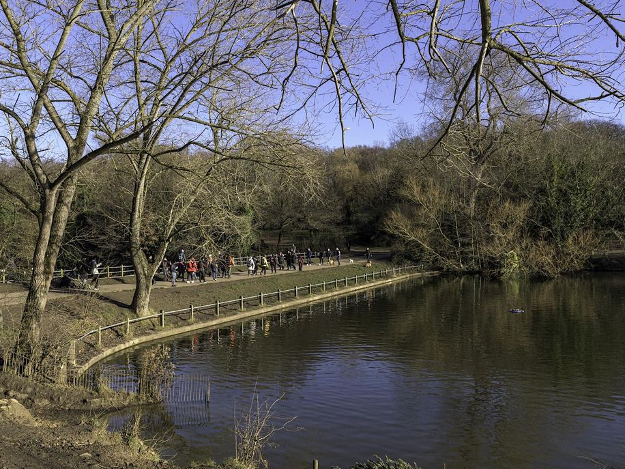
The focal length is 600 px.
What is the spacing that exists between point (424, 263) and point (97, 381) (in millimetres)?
35654

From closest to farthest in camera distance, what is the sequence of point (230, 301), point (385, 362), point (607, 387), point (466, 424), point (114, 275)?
point (466, 424), point (607, 387), point (385, 362), point (230, 301), point (114, 275)

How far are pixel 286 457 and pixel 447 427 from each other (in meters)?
3.47

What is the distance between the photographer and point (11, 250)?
60.8 feet

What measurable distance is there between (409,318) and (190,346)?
32.5ft

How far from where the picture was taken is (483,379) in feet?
50.8

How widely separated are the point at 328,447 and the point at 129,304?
14199mm

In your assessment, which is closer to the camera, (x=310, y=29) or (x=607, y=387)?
(x=310, y=29)

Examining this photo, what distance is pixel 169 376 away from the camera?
13816 millimetres

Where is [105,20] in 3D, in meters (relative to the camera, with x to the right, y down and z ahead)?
(-4.40, -4.55, 12.94)

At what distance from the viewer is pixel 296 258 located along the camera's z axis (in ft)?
142

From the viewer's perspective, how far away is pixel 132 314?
21893 millimetres

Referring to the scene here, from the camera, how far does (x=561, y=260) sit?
42.6 meters

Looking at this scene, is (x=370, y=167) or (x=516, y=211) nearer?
(x=516, y=211)

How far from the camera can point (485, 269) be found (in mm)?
43206

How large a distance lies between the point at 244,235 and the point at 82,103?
29.6ft

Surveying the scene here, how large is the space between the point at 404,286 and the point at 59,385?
2871cm

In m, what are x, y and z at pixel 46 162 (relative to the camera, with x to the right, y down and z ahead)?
(-6.52, -1.78, 15.05)

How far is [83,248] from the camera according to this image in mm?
33565

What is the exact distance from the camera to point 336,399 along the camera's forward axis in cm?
1404

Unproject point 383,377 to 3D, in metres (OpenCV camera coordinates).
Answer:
(1.93, 3.84, 16.06)

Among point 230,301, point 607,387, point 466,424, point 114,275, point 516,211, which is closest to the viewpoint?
point 466,424

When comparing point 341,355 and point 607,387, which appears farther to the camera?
point 341,355
